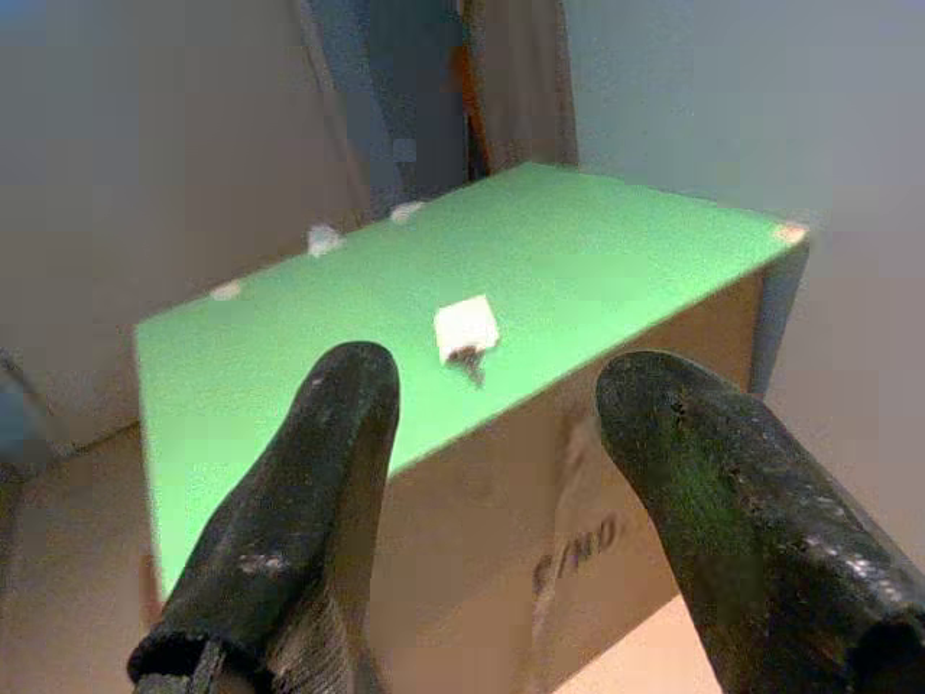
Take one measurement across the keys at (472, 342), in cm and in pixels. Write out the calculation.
Physical size ≈ 5.0 cm
Endpoints: (439, 349), (498, 337)
Apparent size = sqrt((498 - 439)^2 + (349 - 337)^2) = 60 px
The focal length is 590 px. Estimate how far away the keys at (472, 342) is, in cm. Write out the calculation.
Depth = focal length * physical size / apparent size = 590 * 5.0 / 60 = 49.2 cm
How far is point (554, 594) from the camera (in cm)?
60.5
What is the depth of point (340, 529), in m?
0.064
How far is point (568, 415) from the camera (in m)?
0.475
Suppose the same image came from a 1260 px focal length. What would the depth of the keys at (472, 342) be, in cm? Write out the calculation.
Depth = focal length * physical size / apparent size = 1260 * 5.0 / 60 = 105.0 cm
